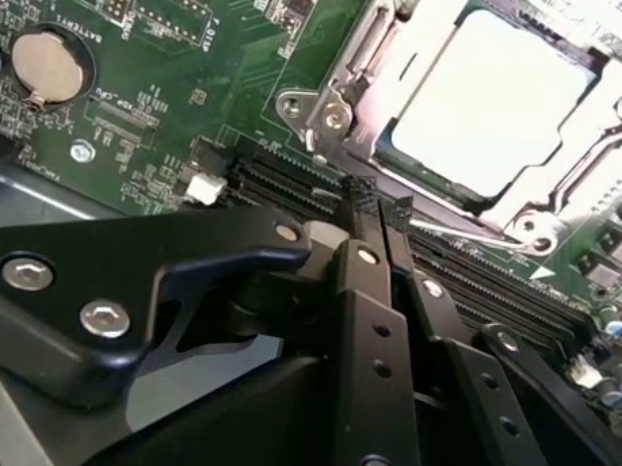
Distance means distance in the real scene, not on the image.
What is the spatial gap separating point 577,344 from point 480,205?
0.068 metres

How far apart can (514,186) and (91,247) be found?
0.403 ft

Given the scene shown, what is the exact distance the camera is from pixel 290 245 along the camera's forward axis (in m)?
0.110

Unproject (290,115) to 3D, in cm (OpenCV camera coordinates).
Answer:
(-0.6, -3.4, 16.1)

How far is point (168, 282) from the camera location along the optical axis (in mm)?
87

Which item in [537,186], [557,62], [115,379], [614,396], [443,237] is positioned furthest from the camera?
[614,396]

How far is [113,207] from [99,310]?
0.397ft

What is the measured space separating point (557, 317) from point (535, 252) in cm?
3.0

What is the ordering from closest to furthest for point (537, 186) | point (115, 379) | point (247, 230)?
point (115, 379), point (247, 230), point (537, 186)

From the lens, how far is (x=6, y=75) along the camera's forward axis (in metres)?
0.163

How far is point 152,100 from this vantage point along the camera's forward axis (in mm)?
164

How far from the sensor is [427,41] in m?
0.141

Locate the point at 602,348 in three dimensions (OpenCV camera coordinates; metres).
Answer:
(0.101, 0.040, 0.181)

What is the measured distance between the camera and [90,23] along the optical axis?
0.154 m

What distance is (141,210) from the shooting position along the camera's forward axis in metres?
0.185

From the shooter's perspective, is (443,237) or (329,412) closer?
(329,412)

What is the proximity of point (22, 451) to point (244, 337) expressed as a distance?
4.9 cm

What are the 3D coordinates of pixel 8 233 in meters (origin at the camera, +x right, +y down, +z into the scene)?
(-0.043, 0.000, 0.078)

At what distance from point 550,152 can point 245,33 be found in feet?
0.305

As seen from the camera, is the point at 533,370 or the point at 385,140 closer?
the point at 533,370

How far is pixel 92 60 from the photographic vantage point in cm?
15.9

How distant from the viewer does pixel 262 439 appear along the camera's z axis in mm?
69

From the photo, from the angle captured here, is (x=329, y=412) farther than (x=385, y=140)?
No
